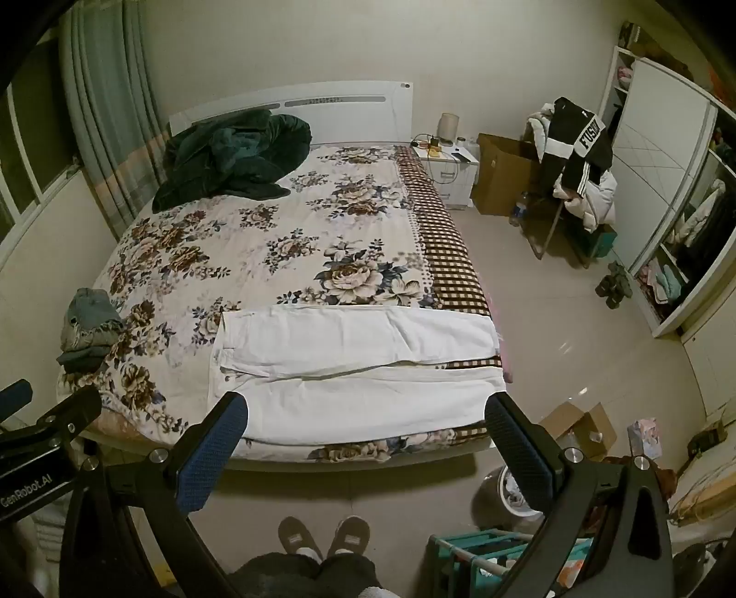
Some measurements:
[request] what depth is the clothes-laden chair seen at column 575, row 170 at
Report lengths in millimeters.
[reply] It's 1275 mm away.
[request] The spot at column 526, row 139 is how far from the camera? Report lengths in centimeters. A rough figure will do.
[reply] Roughly 167 cm from the viewpoint.
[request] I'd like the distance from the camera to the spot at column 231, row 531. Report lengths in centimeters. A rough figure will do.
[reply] Looks like 78 cm.
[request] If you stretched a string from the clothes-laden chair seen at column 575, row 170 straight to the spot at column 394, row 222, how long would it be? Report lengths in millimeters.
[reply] I'd say 1344 mm.
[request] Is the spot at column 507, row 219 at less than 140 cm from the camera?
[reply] No
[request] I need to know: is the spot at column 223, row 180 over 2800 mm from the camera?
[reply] No
